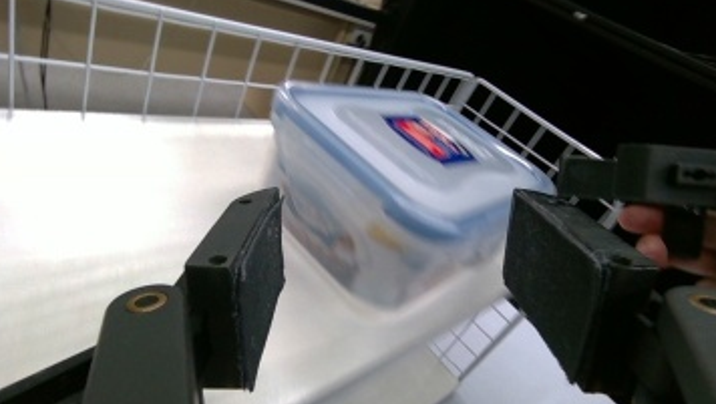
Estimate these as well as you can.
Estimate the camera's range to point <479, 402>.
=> 41.6 cm or so.
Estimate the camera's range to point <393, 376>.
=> 38.1 cm or so.
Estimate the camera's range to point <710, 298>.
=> 6.7 cm or so.
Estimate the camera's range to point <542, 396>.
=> 45.8 cm or so.
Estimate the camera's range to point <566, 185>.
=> 25.6 cm or so.
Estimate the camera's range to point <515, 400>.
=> 43.9 cm or so.
